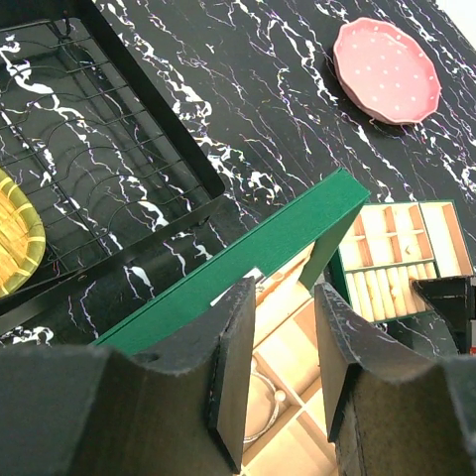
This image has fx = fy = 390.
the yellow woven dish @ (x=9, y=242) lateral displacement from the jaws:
left: 9.5 inches
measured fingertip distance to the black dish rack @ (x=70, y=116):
15.7 inches
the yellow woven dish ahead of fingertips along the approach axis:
5.1 inches
